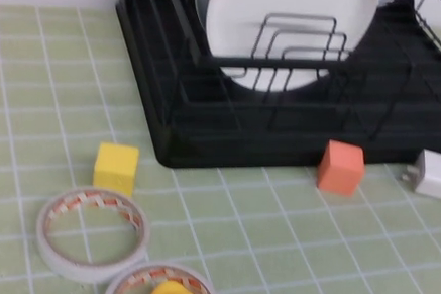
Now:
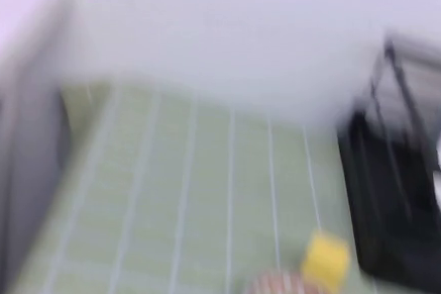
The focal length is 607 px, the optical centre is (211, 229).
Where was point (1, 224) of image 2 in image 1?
out of view
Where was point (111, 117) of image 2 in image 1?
out of view
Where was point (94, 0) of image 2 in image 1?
out of view
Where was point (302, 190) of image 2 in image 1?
[87, 87]
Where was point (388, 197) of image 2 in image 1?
[174, 75]
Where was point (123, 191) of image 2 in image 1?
out of view
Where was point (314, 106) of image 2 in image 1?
out of view
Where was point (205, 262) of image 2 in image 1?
out of view
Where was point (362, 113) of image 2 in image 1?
out of view
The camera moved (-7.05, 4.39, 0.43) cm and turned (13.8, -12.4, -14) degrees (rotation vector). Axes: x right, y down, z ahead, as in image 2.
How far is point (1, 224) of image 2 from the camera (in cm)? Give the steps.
In image 1: out of view, so can't triangulate
Depth by eye ≈ 84.5 cm
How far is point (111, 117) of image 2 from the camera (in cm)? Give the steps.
In image 1: out of view, so can't triangulate
Depth by eye ≈ 71.8 cm
